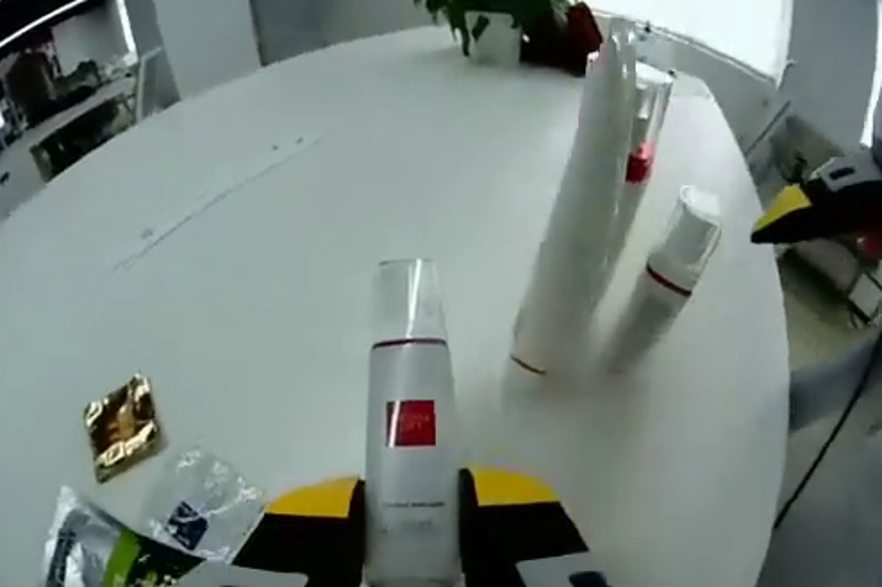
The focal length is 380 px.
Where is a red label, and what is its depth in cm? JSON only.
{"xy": [407, 416], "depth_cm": 10.5}
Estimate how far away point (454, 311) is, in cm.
25.1
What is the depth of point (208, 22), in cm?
188.8
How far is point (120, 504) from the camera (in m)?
0.163
